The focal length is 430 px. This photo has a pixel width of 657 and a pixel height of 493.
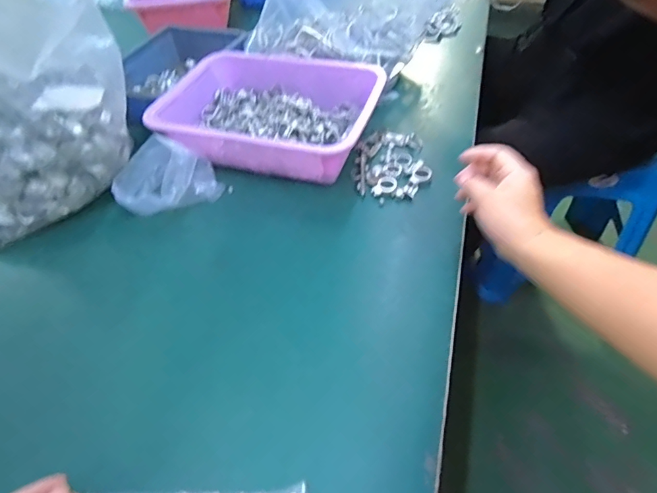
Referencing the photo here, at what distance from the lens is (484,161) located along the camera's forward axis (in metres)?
0.458

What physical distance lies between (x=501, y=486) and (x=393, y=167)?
840 mm

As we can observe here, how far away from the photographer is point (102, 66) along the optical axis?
1.676 feet

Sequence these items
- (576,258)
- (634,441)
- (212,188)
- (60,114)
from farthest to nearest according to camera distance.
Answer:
1. (634,441)
2. (212,188)
3. (60,114)
4. (576,258)

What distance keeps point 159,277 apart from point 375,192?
29.7cm

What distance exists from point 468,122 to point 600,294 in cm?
39.9

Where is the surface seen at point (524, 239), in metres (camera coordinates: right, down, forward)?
(0.176, -0.006, 0.385)

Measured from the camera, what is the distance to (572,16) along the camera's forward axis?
76.4 centimetres

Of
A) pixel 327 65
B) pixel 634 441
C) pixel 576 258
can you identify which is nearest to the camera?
pixel 576 258

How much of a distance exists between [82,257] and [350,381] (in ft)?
1.239

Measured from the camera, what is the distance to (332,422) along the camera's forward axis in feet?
1.814

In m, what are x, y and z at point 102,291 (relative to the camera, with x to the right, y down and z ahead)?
(-0.267, 0.053, 0.506)

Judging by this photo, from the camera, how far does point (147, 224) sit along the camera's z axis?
55.9 cm

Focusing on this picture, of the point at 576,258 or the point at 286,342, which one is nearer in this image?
the point at 576,258

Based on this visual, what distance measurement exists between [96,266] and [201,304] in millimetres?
133

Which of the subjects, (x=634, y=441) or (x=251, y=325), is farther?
(x=634, y=441)

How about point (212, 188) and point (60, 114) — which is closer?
point (60, 114)

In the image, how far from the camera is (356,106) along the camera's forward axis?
66.2 cm

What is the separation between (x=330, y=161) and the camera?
542 mm

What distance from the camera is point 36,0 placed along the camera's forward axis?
45.1 centimetres

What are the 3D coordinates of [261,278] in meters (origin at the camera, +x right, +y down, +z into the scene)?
(-0.092, 0.044, 0.594)

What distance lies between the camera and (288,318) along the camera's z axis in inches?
23.34

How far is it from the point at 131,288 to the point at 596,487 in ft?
3.413
